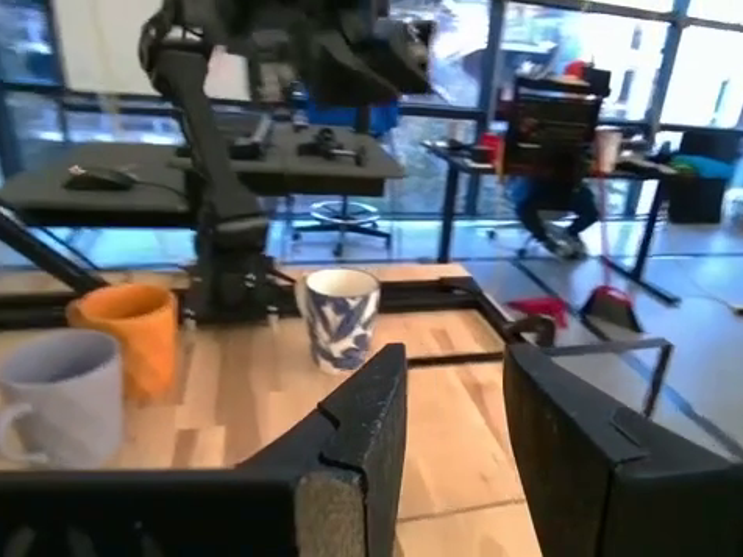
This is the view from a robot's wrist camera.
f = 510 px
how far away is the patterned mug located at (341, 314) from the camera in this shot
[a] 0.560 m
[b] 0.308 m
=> [a]
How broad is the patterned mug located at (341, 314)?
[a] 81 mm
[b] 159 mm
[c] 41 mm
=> [a]
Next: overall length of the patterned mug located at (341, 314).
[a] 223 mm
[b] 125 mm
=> [b]
